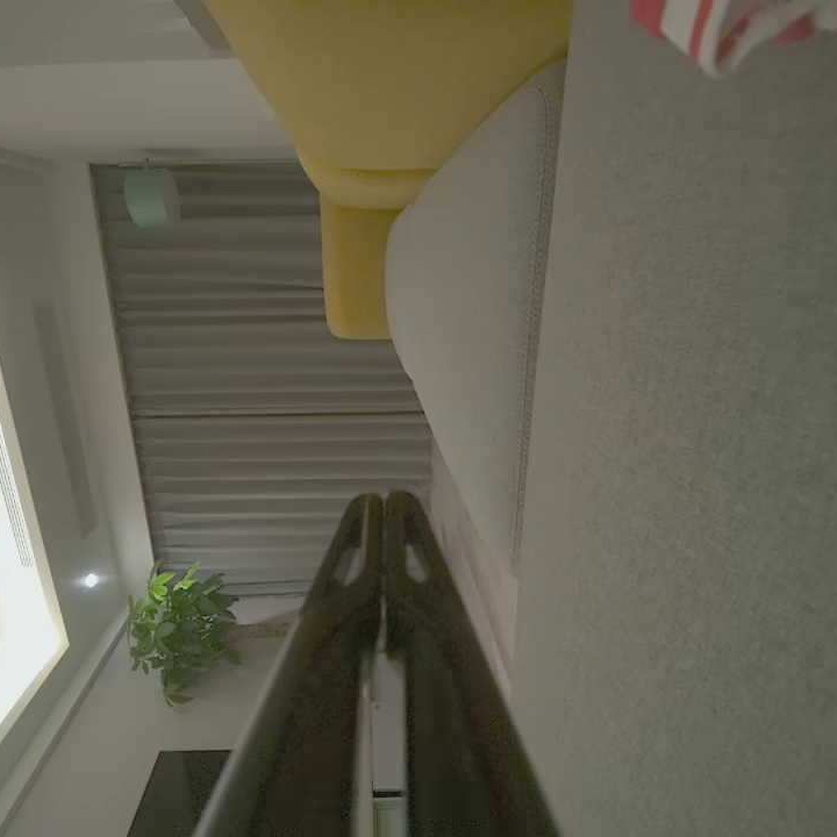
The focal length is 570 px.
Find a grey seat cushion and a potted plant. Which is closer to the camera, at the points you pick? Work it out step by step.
Grey seat cushion: at (473, 367), depth ~ 70.0 cm
Potted plant: at (184, 617), depth ~ 346.2 cm
Compare the depths: 70.0 < 346.2
Closer: grey seat cushion
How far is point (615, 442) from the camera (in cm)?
26.0
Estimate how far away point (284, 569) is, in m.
4.332
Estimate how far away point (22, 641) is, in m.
3.354
